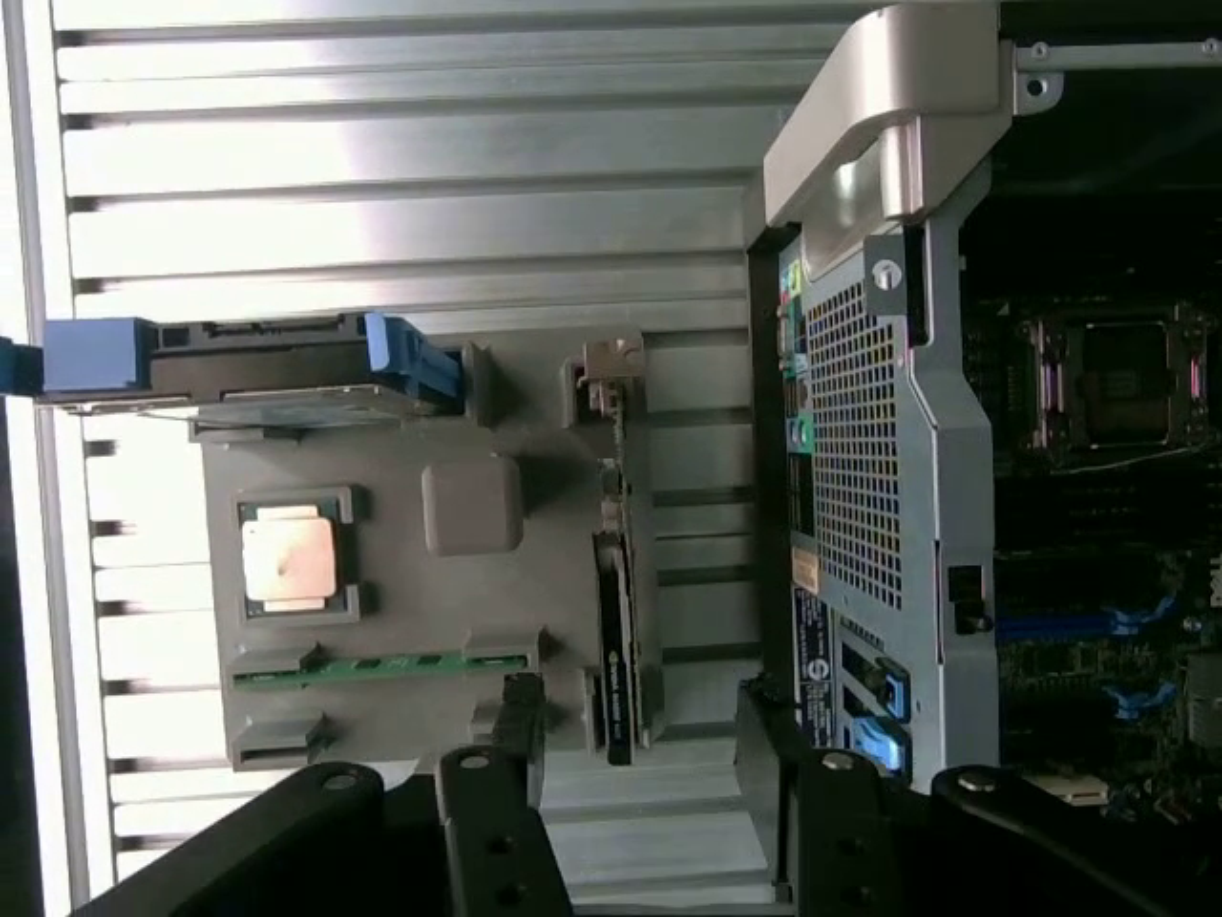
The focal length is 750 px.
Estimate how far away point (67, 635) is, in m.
0.37
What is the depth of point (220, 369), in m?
0.22
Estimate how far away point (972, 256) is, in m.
0.36
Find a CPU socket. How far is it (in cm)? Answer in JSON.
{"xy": [1117, 390], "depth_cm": 36.1}
